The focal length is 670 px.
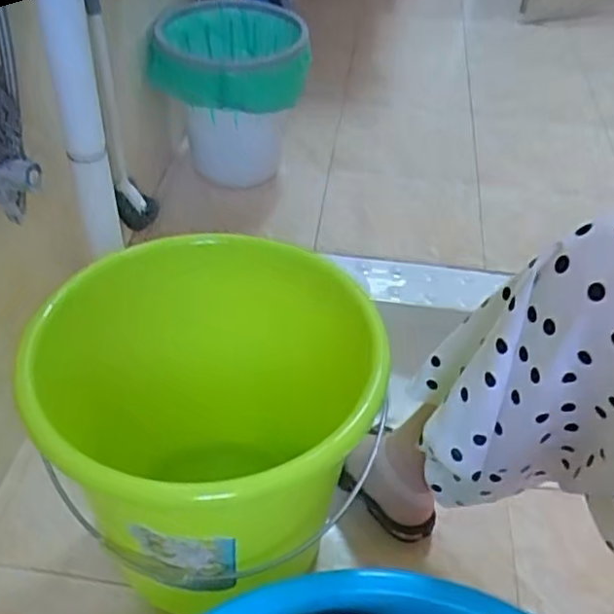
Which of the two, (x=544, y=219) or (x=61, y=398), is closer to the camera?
(x=61, y=398)

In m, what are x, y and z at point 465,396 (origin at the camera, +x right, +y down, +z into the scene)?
(0.130, 0.073, 0.547)

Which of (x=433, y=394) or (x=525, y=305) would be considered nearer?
(x=525, y=305)

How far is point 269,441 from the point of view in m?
0.76

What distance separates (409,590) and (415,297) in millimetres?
624

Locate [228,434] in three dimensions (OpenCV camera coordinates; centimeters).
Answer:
(-9.0, 14.5, 75.2)

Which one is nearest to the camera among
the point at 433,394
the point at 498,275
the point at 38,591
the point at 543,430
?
the point at 543,430

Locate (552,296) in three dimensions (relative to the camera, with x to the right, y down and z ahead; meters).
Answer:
(0.166, -0.007, 0.455)

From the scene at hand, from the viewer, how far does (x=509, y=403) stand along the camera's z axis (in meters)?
0.52

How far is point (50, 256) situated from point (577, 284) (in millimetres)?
658

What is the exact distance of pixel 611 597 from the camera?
2.384ft

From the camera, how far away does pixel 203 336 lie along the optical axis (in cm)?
68.6

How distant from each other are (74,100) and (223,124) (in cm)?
41.2

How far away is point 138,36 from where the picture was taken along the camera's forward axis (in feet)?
3.54

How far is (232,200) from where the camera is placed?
123.0 centimetres

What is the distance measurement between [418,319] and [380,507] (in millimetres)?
416

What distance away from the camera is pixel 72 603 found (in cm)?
69.8

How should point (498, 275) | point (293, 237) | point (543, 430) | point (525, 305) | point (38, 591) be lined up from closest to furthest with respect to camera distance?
1. point (525, 305)
2. point (543, 430)
3. point (38, 591)
4. point (498, 275)
5. point (293, 237)

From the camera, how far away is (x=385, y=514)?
0.76 meters

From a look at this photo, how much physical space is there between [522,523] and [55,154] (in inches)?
27.82

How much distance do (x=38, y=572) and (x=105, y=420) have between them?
0.18m

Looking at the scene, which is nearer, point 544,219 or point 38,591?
point 38,591

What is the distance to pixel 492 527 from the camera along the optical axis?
30.37 inches
